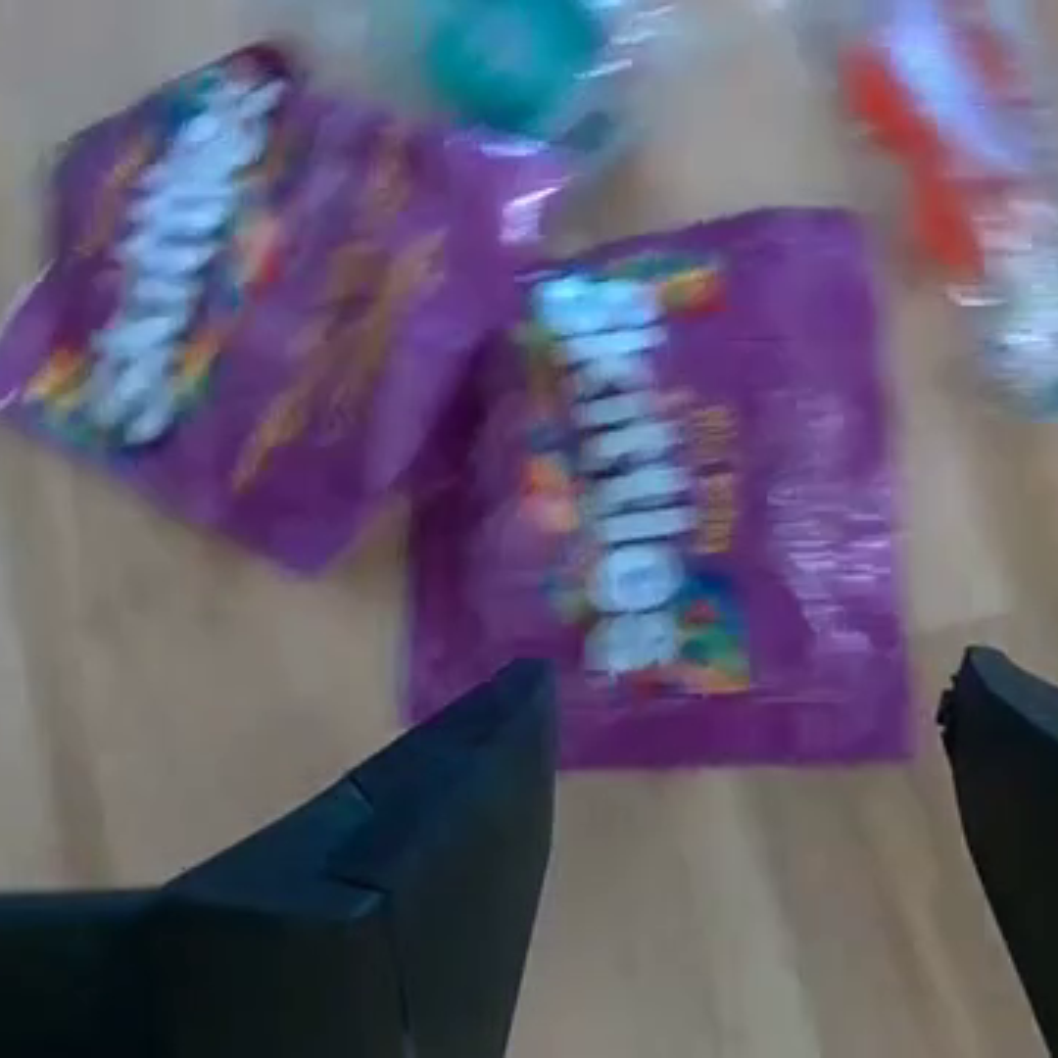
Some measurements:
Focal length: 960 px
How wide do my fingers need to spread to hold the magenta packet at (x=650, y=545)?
Edge to edge, the magenta packet at (x=650, y=545) spans 69 millimetres.
